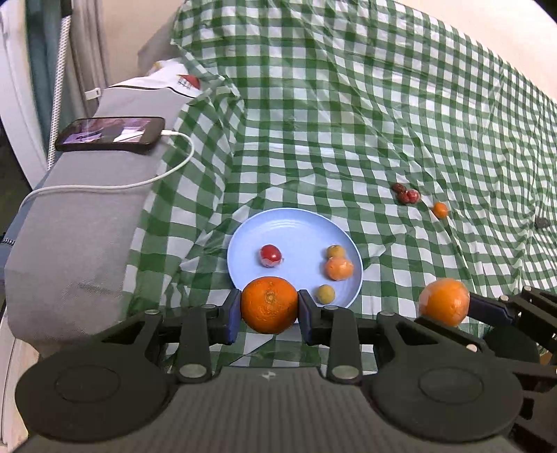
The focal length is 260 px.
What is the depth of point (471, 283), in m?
0.37
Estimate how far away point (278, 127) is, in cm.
62.4
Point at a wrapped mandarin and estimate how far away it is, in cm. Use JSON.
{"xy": [339, 268], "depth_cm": 36.1}
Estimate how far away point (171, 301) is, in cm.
26.8
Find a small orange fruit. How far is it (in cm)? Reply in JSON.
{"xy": [440, 210], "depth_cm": 48.3}
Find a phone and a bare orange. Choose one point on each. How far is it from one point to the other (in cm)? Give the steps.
Phone: at (109, 134), depth ≈ 28.0 cm
Bare orange: at (269, 305), depth ≈ 13.1 cm
Offset across the image ≈ 27.4 cm
Depth offset = 28.0 - 13.1 = 14.9 cm
Distance = √(offset across the image² + depth offset²) = √(27.4² + 14.9²) = 31.2 cm
